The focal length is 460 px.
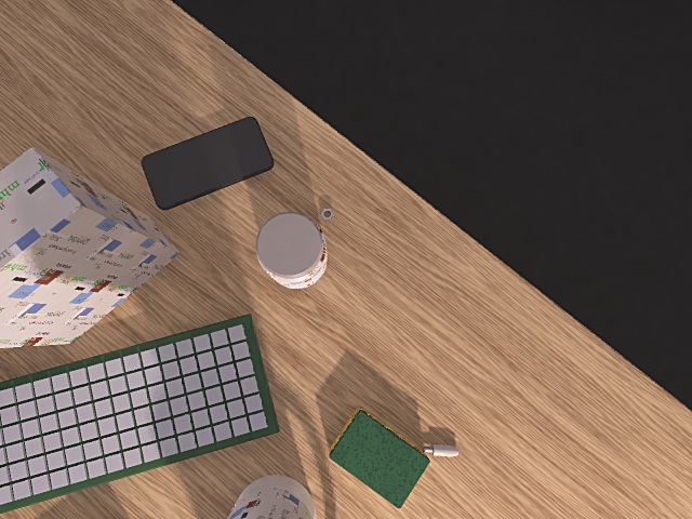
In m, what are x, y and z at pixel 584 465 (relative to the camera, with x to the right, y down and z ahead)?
(0.261, 0.225, 0.506)

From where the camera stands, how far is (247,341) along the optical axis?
50.2cm

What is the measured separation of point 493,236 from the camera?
1.463 m

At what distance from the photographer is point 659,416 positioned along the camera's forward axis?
51.6 cm

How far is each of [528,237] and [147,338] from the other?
125.2 centimetres

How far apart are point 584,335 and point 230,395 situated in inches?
15.71

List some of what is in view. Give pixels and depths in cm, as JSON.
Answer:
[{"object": "keyboard", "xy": [132, 411], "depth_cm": 48.8}, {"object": "plug", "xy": [441, 450], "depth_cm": 49.4}, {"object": "jar", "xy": [292, 250], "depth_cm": 43.0}, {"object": "phone", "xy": [207, 163], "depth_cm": 53.6}]

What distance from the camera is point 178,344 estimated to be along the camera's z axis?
497 mm

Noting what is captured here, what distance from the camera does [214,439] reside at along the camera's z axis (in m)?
0.486

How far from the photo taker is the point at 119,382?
0.489 metres

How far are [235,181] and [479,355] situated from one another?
0.342 m

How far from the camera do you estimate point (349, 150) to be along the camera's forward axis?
1.808ft

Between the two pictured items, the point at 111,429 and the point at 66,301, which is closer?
the point at 66,301

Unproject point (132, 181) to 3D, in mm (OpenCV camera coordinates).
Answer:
(-249, -91, 539)

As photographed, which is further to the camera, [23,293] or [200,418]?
[200,418]

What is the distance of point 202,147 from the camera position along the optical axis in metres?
0.538

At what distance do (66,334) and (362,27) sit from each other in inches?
55.86

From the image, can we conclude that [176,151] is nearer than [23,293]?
No
